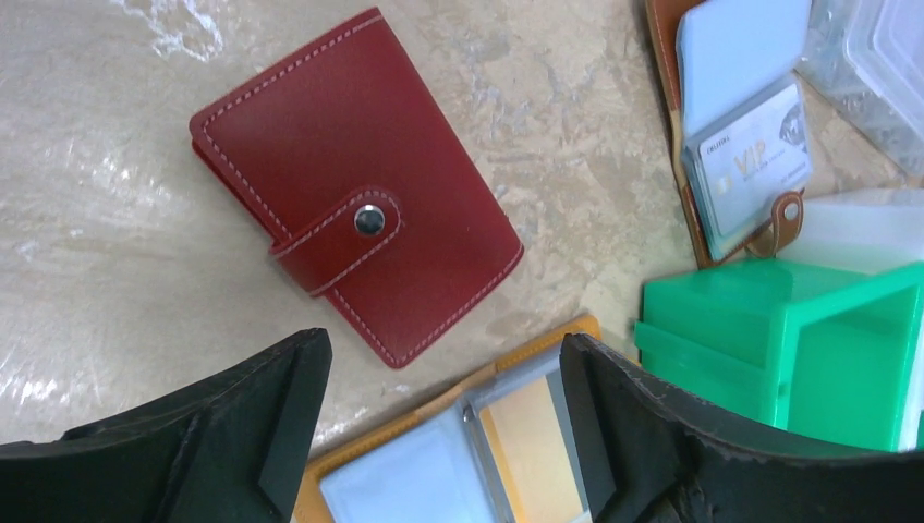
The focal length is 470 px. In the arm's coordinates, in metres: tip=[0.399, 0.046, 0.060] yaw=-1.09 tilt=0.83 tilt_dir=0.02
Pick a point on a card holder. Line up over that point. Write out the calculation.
Card holder: pixel (775, 234)
Going straight down, the gripper lands at: (418, 325)
Offset right in the image ≈ 0.219 m
Offset up in the image ≈ 0.028 m
Image right, in the arm's axes = (cos(yaw), sin(yaw)) = (cos(-1.09), sin(-1.09)) = (0.462, -0.887)
Image up, in the arm's axes = (-sin(yaw), cos(yaw)) = (0.887, 0.462)
Move = offset right × image right + offset up × image up = 0.219 × (0.462, -0.887) + 0.028 × (0.887, 0.462) = (0.126, -0.181) m
New position = tip + move = (0.399, 0.046) + (0.126, -0.181) = (0.525, -0.135) m
Length of the move = √(0.126² + (-0.181)²) = 0.221 m
Lined up before the move (within 0.02 m)? 0.221 ≥ 0.02, so no
